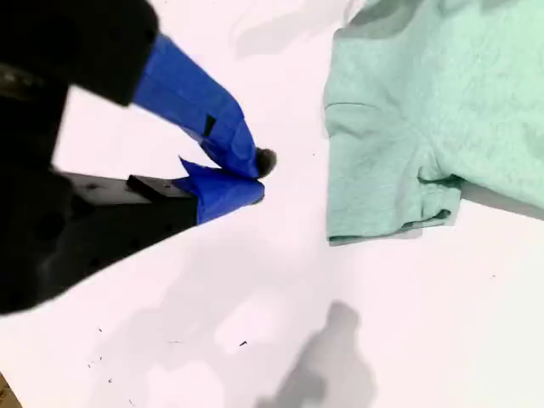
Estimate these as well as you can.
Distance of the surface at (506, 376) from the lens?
Close to 13.6 cm.
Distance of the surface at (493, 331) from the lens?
Close to 14.3 cm.
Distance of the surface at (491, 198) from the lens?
Close to 15.7 cm.
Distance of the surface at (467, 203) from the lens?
Close to 16.1 cm.
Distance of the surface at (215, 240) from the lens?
Close to 23.6 cm.
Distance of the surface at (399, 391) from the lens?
Close to 15.2 cm.
